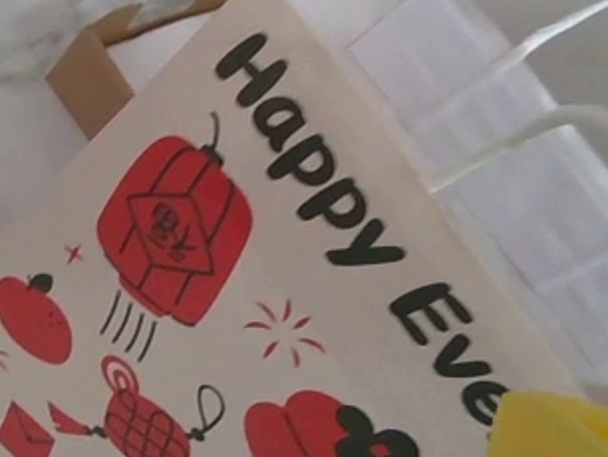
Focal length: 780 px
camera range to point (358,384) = 21.9 centimeters.
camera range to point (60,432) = 29.3 centimeters.
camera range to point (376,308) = 20.6 centimeters.
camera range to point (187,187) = 21.7 centimeters.
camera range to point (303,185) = 20.1 centimeters.
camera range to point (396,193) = 19.1 centimeters.
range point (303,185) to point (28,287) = 12.1 centimeters.
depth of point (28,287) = 26.7 centimeters.
